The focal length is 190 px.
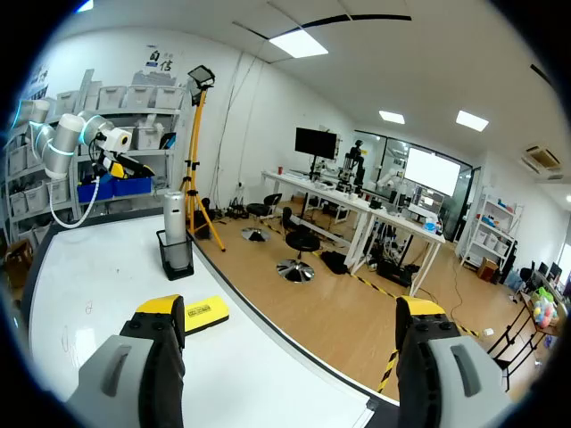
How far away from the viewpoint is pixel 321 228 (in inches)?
106.66

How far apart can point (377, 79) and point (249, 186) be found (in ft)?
9.51

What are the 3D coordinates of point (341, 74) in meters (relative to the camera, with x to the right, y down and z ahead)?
(0.864, -2.451, 2.429)

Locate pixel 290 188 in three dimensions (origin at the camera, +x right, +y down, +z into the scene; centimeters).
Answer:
(-0.2, -63.5, 399.2)

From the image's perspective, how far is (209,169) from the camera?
2.44 m

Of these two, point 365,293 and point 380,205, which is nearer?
point 365,293

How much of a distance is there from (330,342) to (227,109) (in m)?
2.95

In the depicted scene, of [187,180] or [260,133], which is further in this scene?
[260,133]

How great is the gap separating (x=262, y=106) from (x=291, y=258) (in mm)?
2424

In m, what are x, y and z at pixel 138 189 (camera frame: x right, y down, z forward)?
(-1.475, -0.280, 1.375)

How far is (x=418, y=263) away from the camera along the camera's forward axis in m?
2.46

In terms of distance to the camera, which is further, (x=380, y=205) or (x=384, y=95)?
(x=384, y=95)

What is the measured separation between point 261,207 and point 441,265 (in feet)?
10.55

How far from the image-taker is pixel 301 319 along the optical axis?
4.096 feet

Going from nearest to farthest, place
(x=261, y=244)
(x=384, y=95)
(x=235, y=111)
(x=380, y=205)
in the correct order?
(x=380, y=205), (x=261, y=244), (x=235, y=111), (x=384, y=95)

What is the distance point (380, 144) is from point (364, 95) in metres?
2.19

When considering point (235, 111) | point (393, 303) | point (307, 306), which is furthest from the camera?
point (235, 111)

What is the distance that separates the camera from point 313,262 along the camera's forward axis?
2.04 meters

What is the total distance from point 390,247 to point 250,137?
2730mm

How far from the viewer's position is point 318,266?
78.34 inches

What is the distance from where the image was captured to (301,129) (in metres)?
2.42

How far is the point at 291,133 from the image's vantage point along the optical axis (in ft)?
11.20

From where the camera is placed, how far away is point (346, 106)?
402.3cm
